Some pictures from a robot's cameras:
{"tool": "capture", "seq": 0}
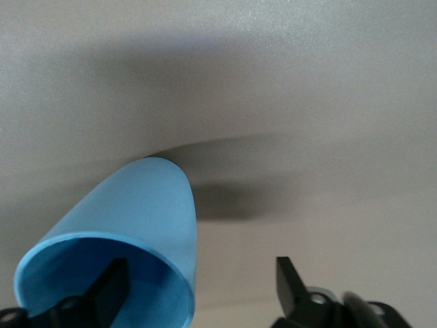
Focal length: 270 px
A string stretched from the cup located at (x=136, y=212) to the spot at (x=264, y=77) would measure 11.7 centimeters.
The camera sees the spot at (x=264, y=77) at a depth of 17.6 centimeters.
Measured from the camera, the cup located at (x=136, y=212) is 12.6 centimeters away.
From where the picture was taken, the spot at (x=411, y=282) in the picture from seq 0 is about 25.6 centimeters away.
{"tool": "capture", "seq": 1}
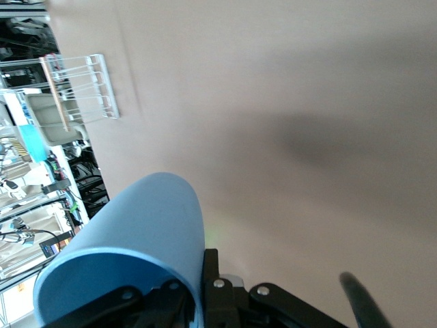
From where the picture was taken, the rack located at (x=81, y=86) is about 117.1 centimeters away.
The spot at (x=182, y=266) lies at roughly 11.5 centimeters from the camera.
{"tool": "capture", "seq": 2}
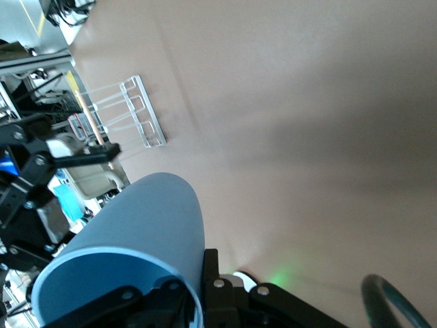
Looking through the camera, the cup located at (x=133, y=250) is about 10.5 centimeters away.
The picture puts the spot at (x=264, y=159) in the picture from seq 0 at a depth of 20.1 centimeters.
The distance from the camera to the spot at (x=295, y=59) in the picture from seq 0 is 17.1 centimeters.
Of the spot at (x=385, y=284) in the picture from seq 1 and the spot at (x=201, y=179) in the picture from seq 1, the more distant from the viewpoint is the spot at (x=201, y=179) in the picture from seq 1.
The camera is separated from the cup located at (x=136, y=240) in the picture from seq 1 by 11.2 centimeters.
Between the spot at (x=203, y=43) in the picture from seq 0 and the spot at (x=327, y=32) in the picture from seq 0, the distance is 7.8 centimeters.
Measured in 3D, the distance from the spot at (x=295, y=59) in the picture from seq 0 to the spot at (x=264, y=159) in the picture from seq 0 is 7.3 centimeters.
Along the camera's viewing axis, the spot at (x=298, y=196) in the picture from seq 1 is 50.2 centimeters out.
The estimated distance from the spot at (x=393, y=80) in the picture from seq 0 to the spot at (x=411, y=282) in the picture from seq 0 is 20.2 centimeters.
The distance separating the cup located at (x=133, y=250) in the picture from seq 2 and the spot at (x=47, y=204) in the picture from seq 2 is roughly 24.9 centimeters.
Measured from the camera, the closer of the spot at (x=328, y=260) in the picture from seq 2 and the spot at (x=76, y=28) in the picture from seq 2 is the spot at (x=328, y=260) in the picture from seq 2.
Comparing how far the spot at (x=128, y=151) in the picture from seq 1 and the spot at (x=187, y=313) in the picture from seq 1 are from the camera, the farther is the spot at (x=128, y=151) in the picture from seq 1.
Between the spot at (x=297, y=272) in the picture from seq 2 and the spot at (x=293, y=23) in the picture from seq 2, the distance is 55.7 centimeters.
